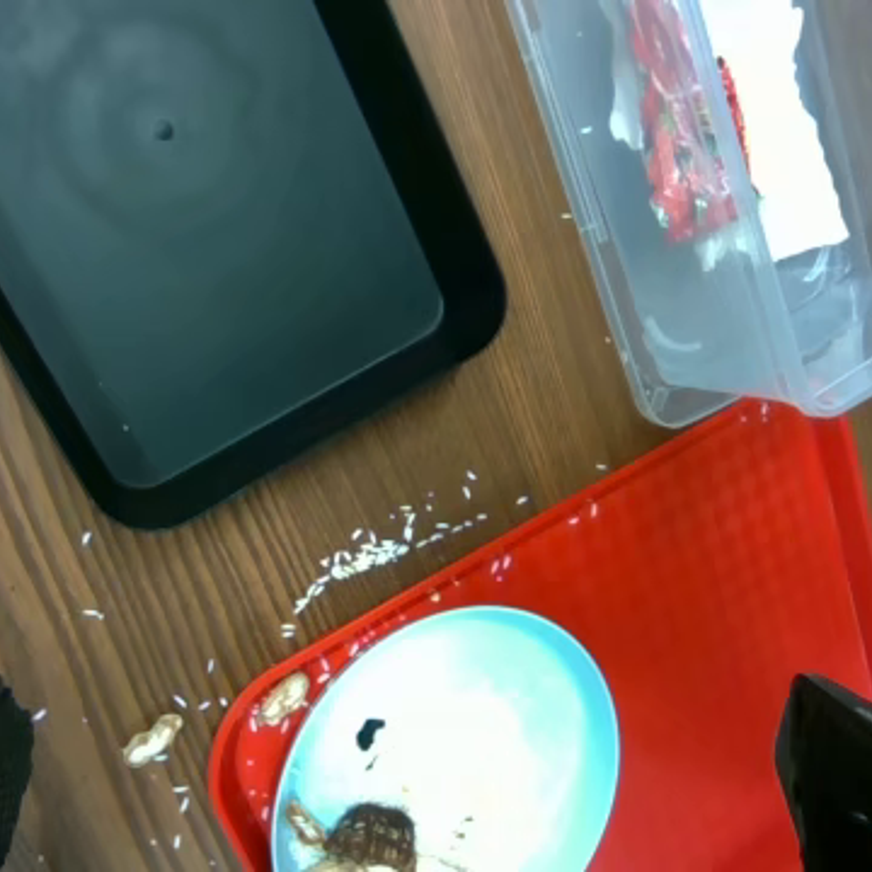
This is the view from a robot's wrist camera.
With sorted(objs, key=lambda o: -o.x), would the red tray at pixel 701,568 appear before or after a detection at the image's centre column?
before
Of the two upright gridlines in a rule-of-thirds overlay, which one, right or left, is closer to the black tray at pixel 301,294?
left
Would panning the wrist camera slightly right bring the black tray at pixel 301,294 nearer the image centre?
no
